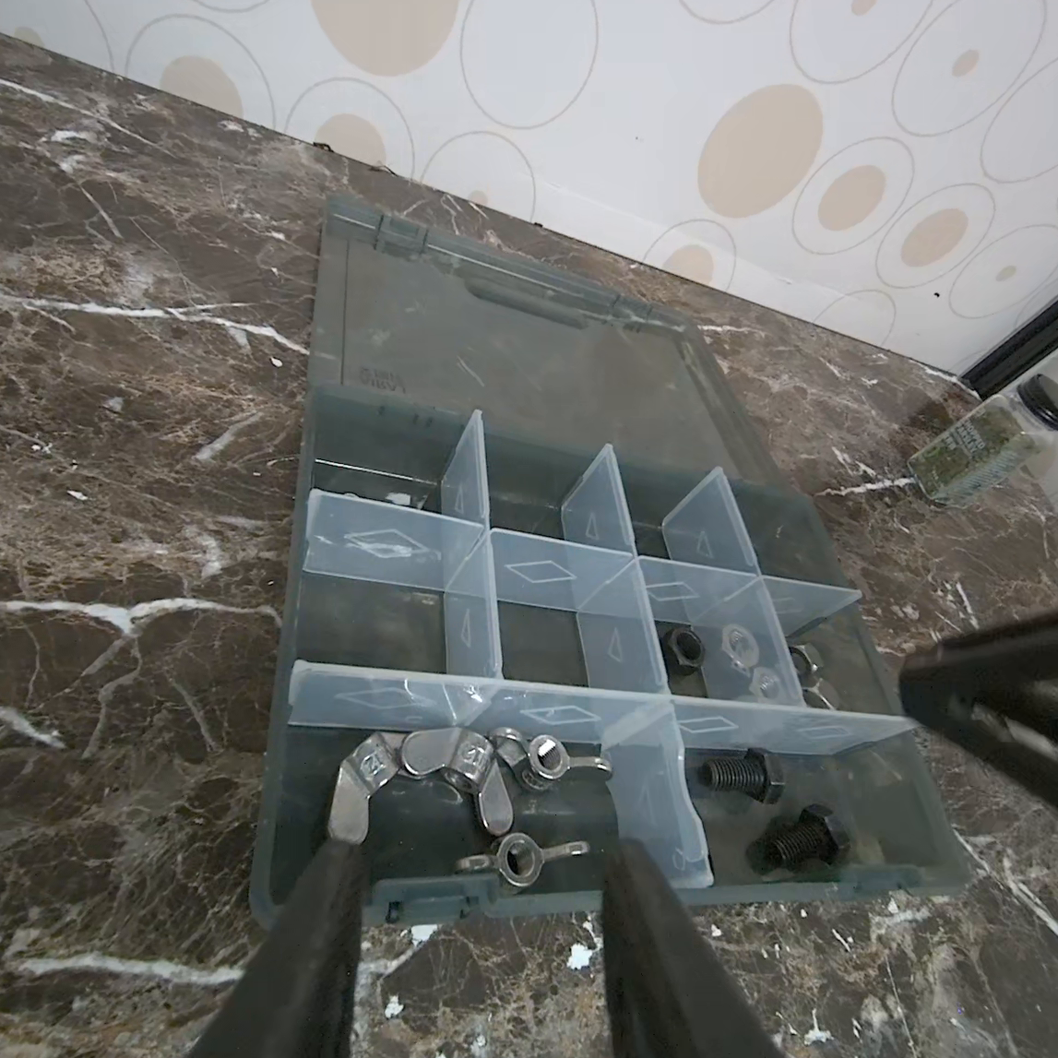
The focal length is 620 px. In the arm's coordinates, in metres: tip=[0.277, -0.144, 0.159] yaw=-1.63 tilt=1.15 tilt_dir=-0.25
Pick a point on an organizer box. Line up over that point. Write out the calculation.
Organizer box: at (830, 885)
Spot straight below the gripper: (300, 967)
Offset right in the image ~ 0.188 m
Offset up in the image ~ 0.023 m
Image right, in the arm's axes = (cos(yaw), sin(yaw)) = (cos(-1.63), sin(-1.63)) = (-0.059, -0.998)
Image up, in the arm's axes = (-sin(yaw), cos(yaw)) = (0.998, -0.059)
Move = offset right * image right + offset up * image up = 0.188 * (-0.059, -0.998) + 0.023 * (0.998, -0.059) = (0.012, -0.189) m
Goal = tip + move = (0.277, -0.144) + (0.012, -0.189) = (0.289, -0.333) m
Distance to move = sqrt(0.012**2 + (-0.189)**2) = 0.189 m
Lined up before moving (within 0.02 m)? 0.189 >= 0.02, so no
